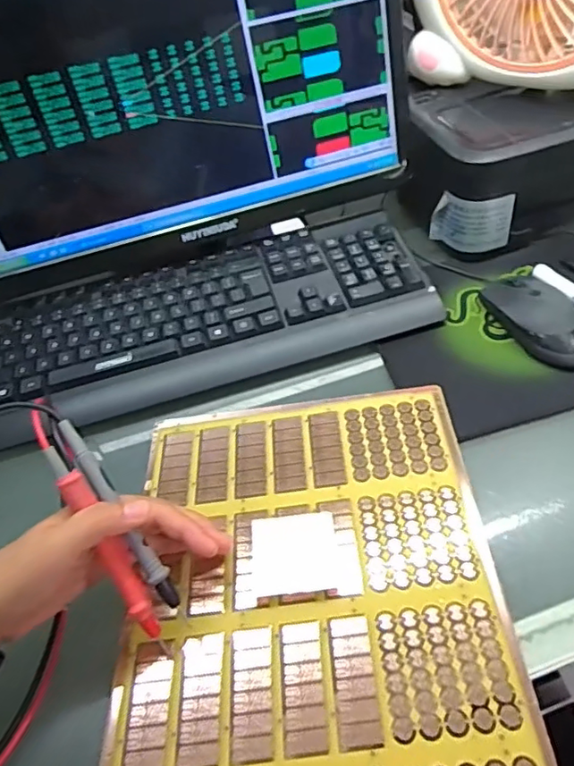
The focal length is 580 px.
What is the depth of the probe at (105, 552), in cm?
34.3
